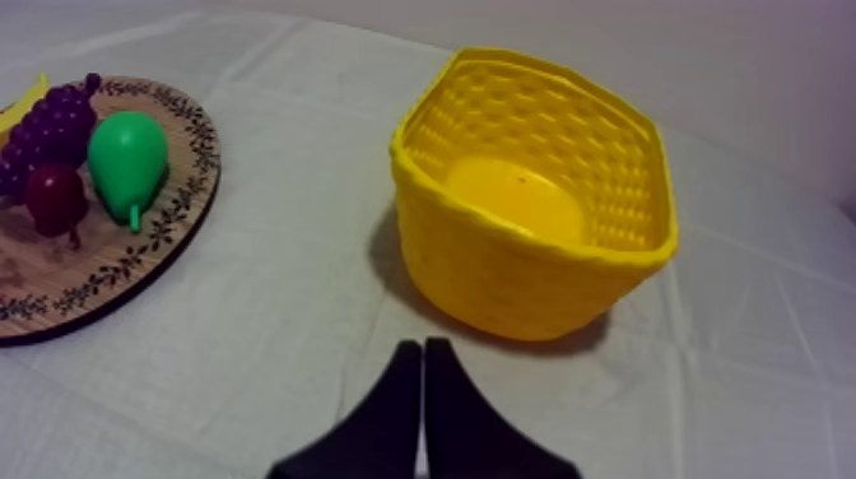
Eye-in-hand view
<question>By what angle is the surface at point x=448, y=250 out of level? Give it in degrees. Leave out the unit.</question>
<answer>79</answer>
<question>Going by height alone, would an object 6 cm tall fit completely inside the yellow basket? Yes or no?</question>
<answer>Yes</answer>
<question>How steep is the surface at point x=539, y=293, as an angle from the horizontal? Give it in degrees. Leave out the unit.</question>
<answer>81</answer>
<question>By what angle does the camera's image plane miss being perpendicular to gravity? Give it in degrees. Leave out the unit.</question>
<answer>45</answer>
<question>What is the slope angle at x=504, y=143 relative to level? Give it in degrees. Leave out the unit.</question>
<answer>76</answer>
